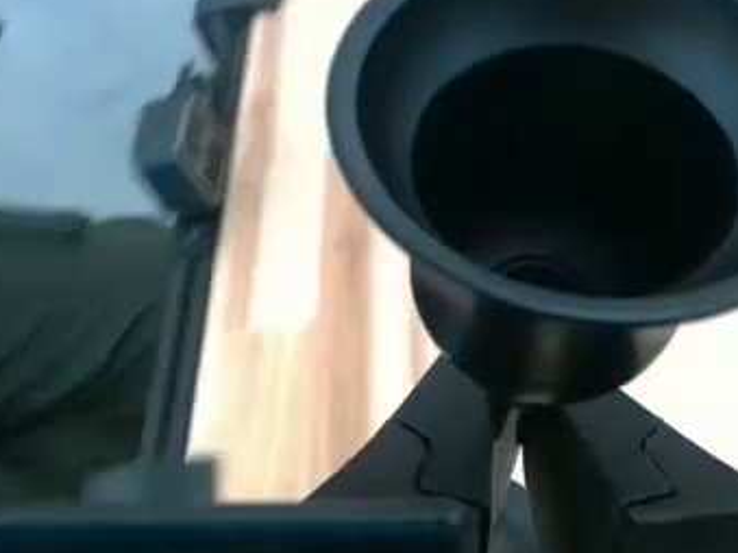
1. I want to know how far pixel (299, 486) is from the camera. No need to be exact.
It's roughly 300 millimeters from the lens.
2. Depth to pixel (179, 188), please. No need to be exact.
The camera is 360 millimeters from pixel (179, 188).
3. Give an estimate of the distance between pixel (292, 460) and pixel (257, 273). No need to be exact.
That's roughly 102 millimeters.
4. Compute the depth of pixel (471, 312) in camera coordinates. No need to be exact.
The camera is 61 millimeters from pixel (471, 312).
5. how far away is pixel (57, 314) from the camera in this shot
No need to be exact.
It's 621 millimeters away.
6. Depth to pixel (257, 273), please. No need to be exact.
Its depth is about 366 millimeters.
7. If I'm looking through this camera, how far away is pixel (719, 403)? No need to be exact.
273 millimeters or so.
